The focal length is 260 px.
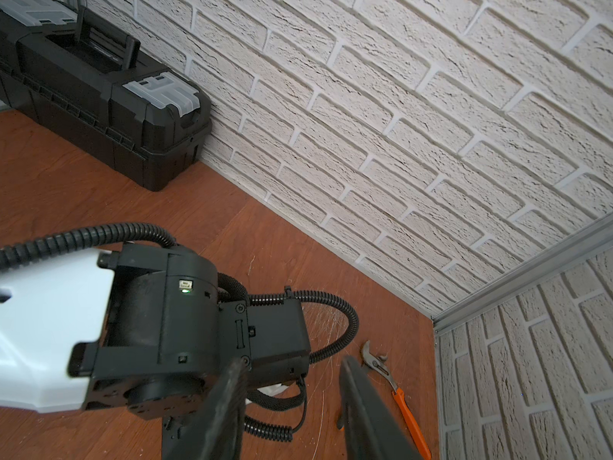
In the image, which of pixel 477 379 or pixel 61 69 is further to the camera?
pixel 477 379

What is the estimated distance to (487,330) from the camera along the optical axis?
0.623m

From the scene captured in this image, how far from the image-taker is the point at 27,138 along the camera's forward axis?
19.88 inches

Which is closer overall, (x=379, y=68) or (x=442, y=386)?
(x=379, y=68)

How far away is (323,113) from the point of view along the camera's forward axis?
56.2 cm

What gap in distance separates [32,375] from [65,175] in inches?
22.39

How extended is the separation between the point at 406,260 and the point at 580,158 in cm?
36.6

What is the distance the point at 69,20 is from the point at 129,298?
0.706 m

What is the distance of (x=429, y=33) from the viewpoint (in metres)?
0.437

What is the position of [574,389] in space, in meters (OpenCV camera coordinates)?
(0.419, 0.233, 0.429)

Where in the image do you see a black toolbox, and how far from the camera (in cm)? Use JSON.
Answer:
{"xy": [92, 92], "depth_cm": 44.6}

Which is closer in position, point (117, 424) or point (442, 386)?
point (117, 424)

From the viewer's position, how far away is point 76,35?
494 millimetres

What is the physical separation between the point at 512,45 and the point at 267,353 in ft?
1.799

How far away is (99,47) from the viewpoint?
1.647 ft

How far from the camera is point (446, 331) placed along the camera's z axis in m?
0.731

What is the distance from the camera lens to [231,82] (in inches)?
23.24

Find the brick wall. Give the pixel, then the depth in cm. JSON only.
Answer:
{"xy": [418, 119], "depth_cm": 51.1}

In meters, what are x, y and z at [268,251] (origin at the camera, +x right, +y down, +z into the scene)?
(-0.092, 0.047, 0.611)
